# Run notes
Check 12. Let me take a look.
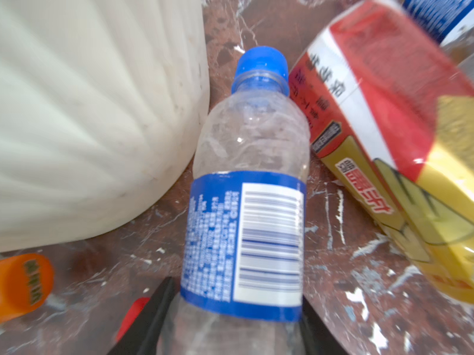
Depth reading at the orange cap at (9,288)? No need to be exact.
About 10 cm
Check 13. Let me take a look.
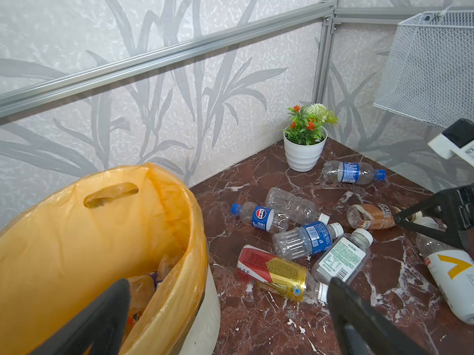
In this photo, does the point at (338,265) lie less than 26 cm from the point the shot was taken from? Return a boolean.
False
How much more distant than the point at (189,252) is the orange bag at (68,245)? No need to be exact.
About 11 cm
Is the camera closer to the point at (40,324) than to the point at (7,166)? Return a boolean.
True
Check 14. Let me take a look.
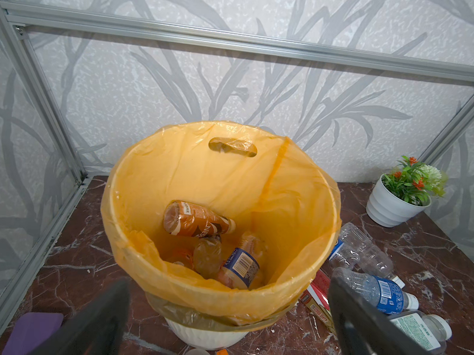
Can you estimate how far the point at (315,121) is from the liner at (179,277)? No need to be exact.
About 61 cm
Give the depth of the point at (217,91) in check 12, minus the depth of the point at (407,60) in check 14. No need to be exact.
-35 cm
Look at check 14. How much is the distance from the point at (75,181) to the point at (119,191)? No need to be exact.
About 56 cm
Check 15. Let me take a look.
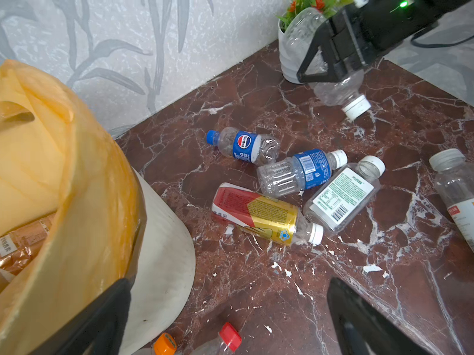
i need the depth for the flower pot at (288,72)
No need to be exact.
About 50 cm
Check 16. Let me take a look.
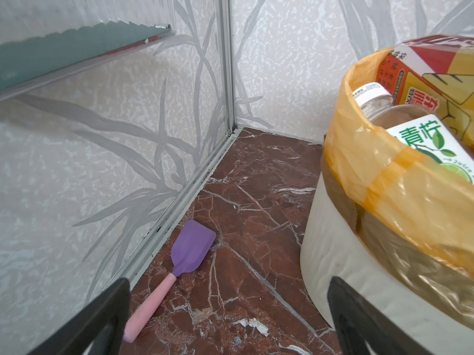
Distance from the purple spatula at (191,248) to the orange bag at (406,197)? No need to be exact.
About 35 cm
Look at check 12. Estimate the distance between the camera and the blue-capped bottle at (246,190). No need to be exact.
About 7 cm
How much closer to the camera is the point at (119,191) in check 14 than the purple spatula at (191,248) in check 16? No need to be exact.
17 cm
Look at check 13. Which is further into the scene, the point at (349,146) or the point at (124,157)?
The point at (349,146)
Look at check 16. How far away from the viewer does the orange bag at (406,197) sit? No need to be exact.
About 11 cm
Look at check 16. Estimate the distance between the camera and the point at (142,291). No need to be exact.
About 35 cm
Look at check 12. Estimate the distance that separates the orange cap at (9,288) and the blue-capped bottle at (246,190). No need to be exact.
About 13 cm
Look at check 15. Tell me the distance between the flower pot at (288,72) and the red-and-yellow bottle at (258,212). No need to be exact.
About 36 cm
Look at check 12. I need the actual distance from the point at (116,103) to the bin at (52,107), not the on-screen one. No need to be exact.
About 2 cm
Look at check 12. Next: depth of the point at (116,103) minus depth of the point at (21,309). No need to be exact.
About -4 cm
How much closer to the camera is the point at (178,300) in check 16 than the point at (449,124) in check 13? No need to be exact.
10 cm
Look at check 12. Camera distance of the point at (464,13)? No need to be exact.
About 14 cm
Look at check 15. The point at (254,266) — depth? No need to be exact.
About 35 cm
